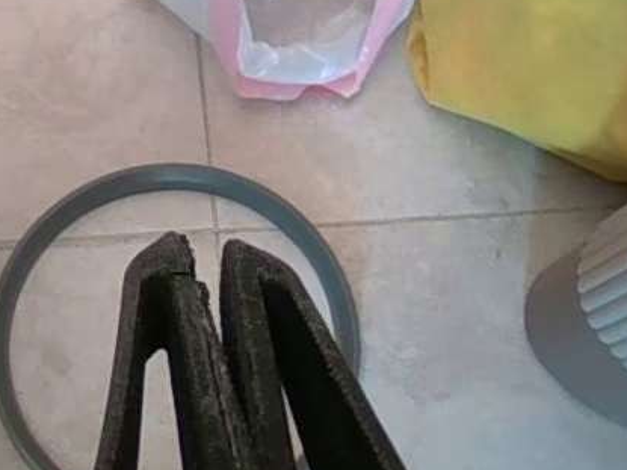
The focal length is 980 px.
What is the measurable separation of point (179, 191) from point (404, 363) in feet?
0.653

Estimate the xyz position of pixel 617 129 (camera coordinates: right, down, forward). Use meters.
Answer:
(0.180, -0.063, 0.639)

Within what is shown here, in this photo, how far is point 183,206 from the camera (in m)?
0.692

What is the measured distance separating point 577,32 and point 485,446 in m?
0.278

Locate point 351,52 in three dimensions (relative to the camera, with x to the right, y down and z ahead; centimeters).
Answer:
(2.2, -12.6, 70.2)

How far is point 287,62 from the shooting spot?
0.685m

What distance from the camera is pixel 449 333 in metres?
0.708

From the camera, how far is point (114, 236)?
2.220 feet

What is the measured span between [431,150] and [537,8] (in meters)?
0.132

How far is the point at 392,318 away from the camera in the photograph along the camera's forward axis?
701mm

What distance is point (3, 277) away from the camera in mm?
646

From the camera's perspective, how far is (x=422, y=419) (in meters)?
0.688

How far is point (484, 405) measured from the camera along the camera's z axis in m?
0.701

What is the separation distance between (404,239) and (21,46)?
31.0 centimetres
